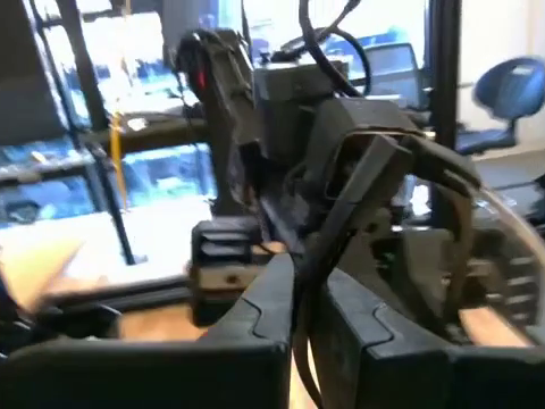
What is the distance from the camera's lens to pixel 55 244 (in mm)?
1001

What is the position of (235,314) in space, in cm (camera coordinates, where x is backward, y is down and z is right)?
(-6.9, 2.1, -0.7)

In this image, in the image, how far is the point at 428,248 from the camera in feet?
0.603

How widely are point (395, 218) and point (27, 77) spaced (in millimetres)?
3511

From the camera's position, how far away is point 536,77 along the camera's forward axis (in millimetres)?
1790

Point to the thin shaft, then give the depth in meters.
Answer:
[309, 298], 0.089 meters

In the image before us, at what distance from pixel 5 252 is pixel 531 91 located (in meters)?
2.238

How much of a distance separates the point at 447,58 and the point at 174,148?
0.622m

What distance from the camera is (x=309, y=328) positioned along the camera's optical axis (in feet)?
0.299

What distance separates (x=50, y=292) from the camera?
71.9cm

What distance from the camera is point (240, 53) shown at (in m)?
0.424

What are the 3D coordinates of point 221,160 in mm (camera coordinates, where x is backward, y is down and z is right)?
(-553, -66, -77)

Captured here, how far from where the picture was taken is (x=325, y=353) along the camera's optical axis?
77 millimetres

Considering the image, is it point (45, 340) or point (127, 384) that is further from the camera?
point (45, 340)

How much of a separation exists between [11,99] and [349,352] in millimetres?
3631

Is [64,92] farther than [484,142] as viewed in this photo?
Yes

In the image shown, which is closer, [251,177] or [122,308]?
[251,177]

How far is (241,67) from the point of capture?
16.27 inches
